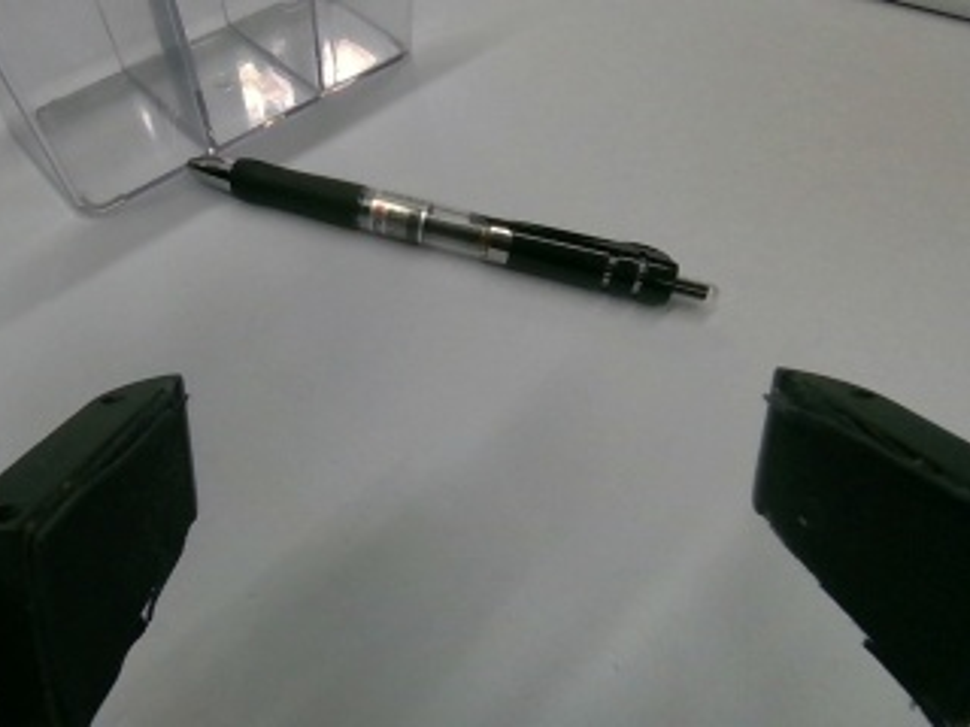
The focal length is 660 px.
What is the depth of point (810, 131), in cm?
21.3
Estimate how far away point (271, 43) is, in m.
0.24
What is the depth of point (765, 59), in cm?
23.6
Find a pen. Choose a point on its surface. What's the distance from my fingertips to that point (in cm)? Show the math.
Where the fingertips would meet: pixel (463, 407), depth ≈ 11.4 cm
Pen: pixel (622, 268), depth ≈ 16.9 cm
Ahead = object depth - fingertip depth = 16.9 - 11.4 = 5.5 cm
Right of the fingertips ≈ 4.6 cm
Down from the fingertips ≈ -3.2 cm
Straight-line distance = sqrt(ahead^2 + right^2 + down^2) = sqrt(5.5^2 + 4.6^2 + (-3.2)^2) = 7.9 cm
